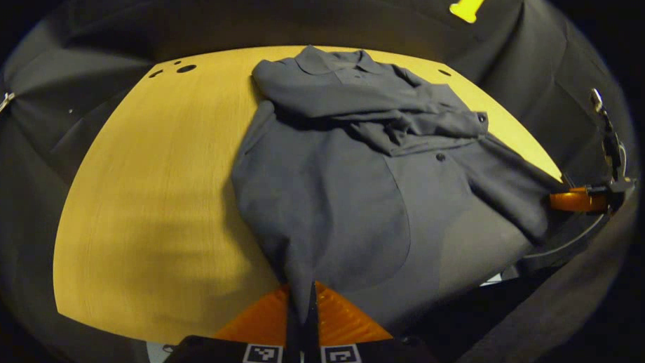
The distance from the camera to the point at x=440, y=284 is 0.175 metres.
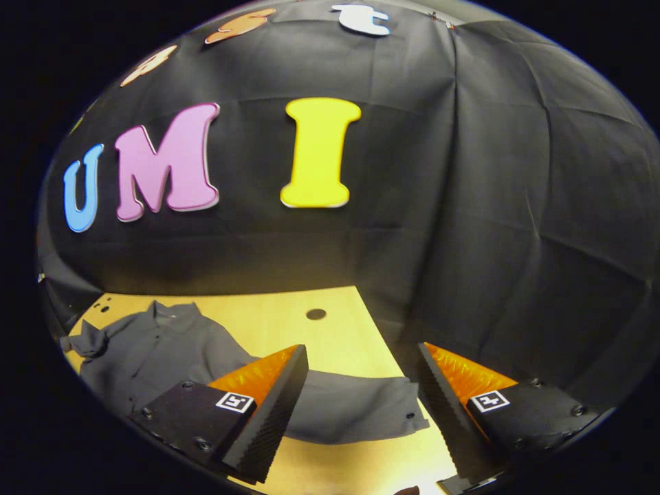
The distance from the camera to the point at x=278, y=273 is 0.615 metres.
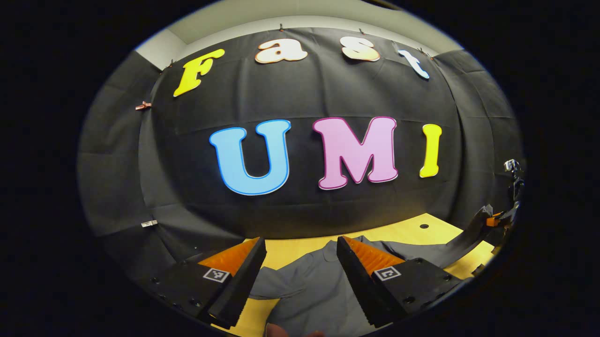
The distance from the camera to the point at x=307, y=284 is 0.378 metres.
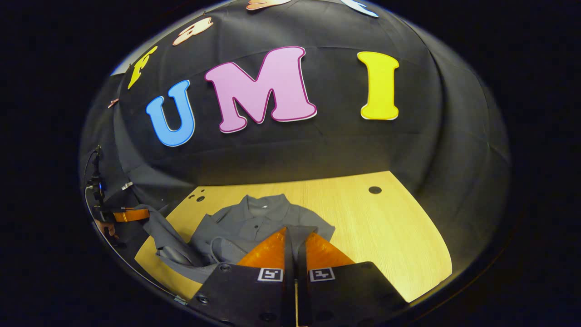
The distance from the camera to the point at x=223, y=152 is 0.556 metres.
